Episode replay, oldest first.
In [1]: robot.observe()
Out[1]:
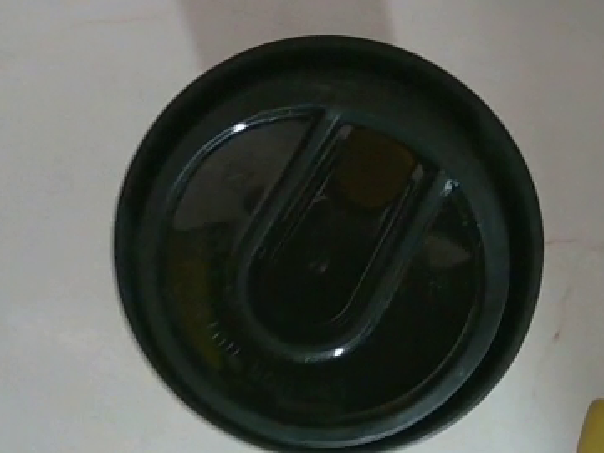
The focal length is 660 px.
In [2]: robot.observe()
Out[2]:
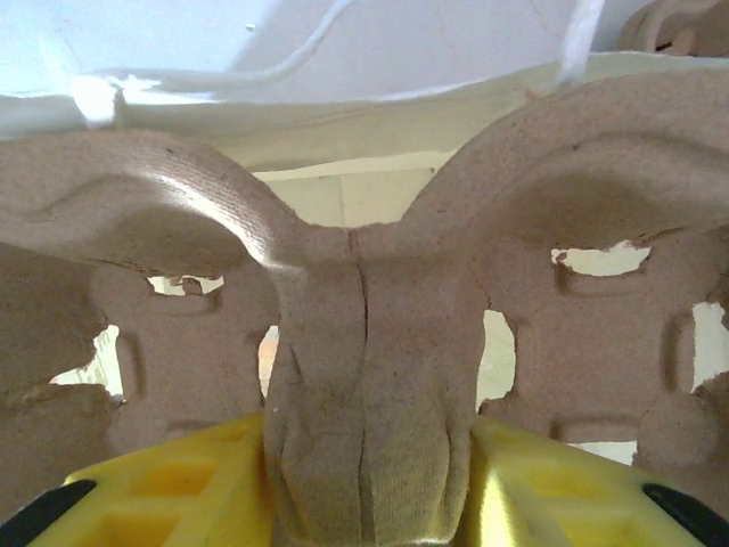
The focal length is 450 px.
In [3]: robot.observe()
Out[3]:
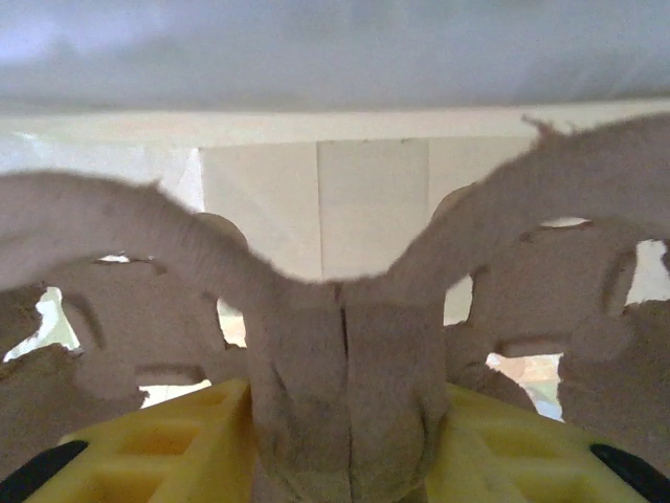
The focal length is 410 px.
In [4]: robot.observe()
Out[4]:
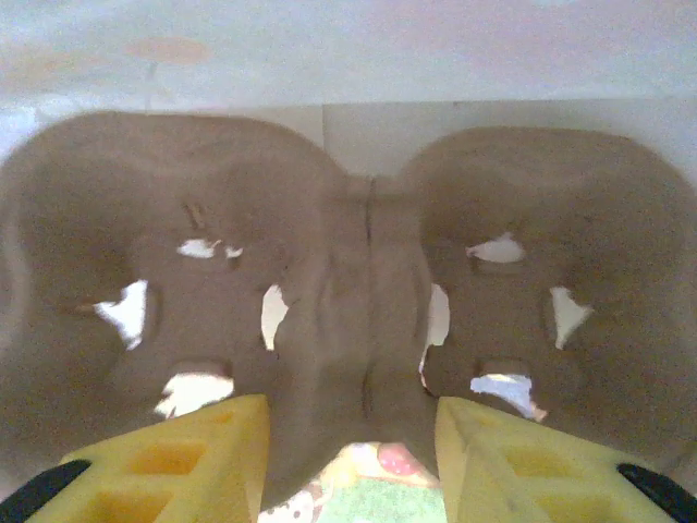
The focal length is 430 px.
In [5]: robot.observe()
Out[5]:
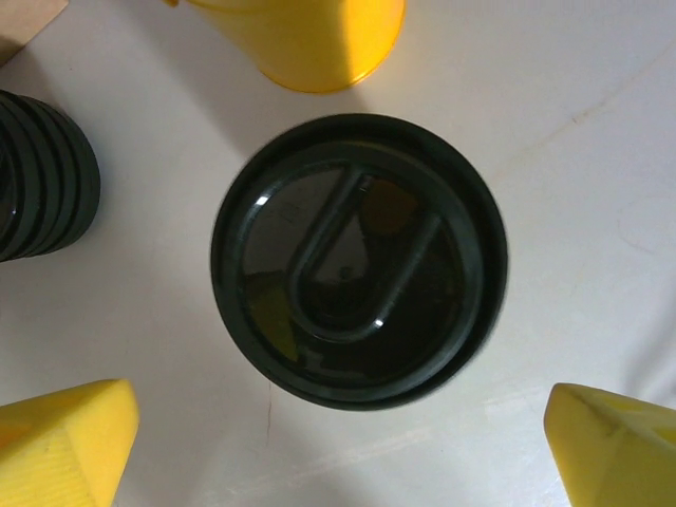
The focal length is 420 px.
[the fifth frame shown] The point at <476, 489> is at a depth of 9.4 inches.
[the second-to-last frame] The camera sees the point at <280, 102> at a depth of 6.5 inches.
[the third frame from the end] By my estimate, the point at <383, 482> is 3.1 inches from the camera.
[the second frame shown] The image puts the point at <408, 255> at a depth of 2.5 inches.
